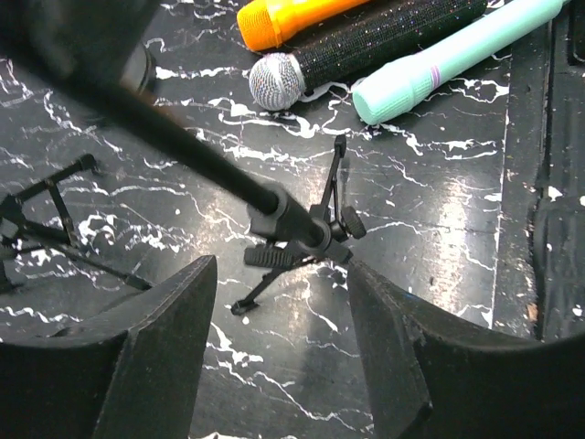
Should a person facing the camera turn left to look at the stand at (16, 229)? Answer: no
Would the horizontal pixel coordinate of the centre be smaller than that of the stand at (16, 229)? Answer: no
